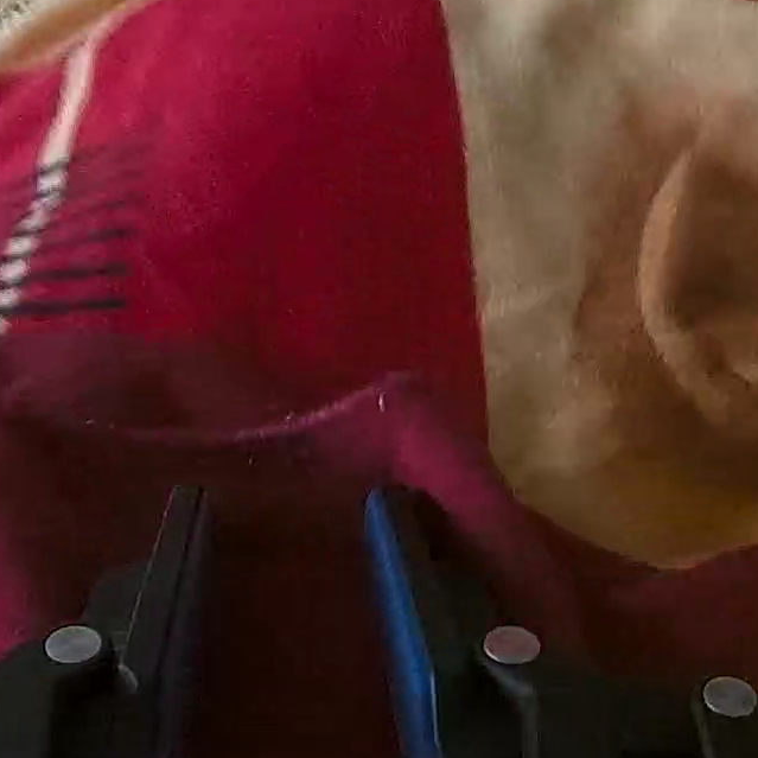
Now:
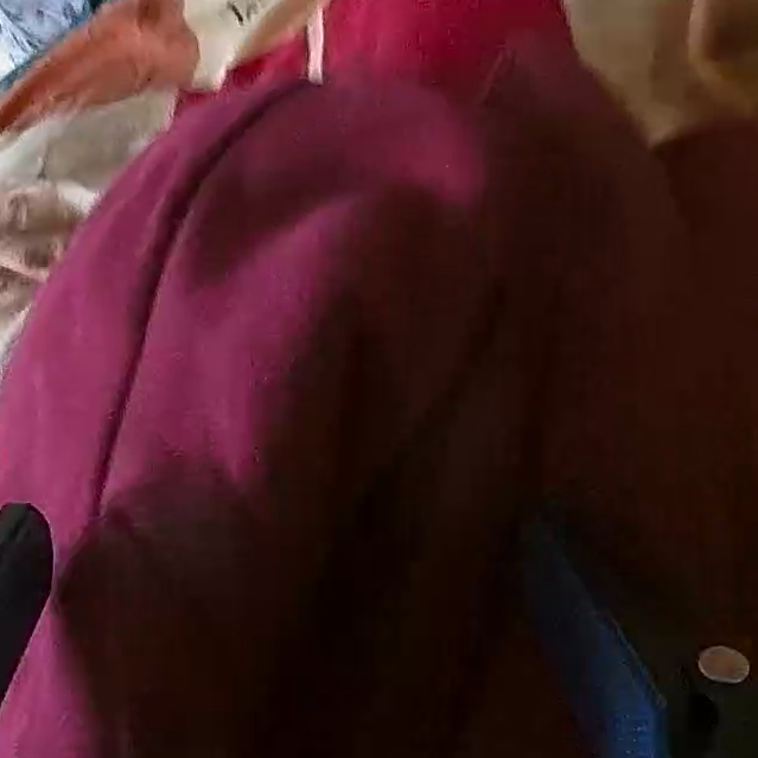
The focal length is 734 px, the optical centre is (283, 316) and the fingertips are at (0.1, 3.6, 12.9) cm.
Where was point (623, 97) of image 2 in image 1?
[535, 349]
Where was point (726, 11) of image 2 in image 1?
[699, 232]
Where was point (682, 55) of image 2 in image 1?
[630, 293]
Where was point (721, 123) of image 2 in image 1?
[678, 431]
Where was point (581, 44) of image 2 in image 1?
[482, 227]
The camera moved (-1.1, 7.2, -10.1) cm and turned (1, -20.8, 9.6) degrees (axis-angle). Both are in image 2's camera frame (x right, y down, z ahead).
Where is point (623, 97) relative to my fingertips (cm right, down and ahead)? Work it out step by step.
Same point in image 1: (535, 349)
Lens distortion: too large to triangulate
Estimated depth ~ 23.1 cm
Right of the camera ~ 12.0 cm
Down from the camera ~ -7.7 cm
From the fingertips = (right, down, depth) - fingertips = (12.0, -7.7, 23.1) - (0.1, 3.6, 12.9) = (11.9, -11.3, 10.2) cm
If I closed now, would that point be between the fingertips? no
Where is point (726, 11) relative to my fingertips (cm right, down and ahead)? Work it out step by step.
Same point in image 1: (699, 232)
Lens distortion: too large to triangulate
Estimated depth ~ 21.9 cm
Right of the camera ~ 16.5 cm
Down from the camera ~ -11.4 cm
From the fingertips = (right, down, depth) - fingertips = (16.5, -11.4, 21.9) - (0.1, 3.6, 12.9) = (16.4, -15.0, 9.0) cm
If I closed now, would that point be between the fingertips? no
